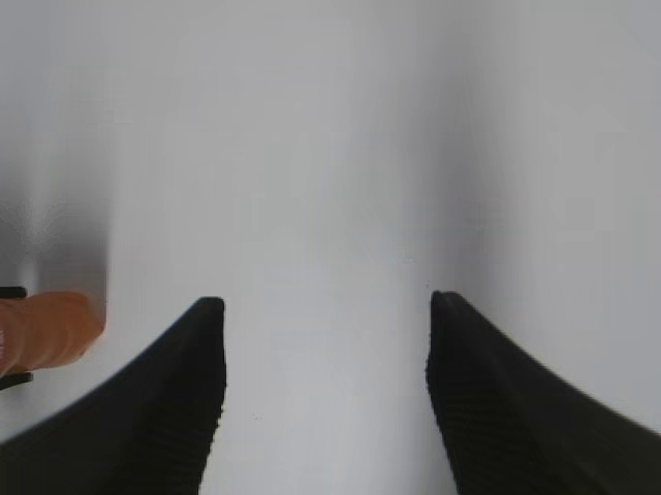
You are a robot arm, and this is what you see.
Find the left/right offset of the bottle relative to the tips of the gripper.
left by 8.0 inches

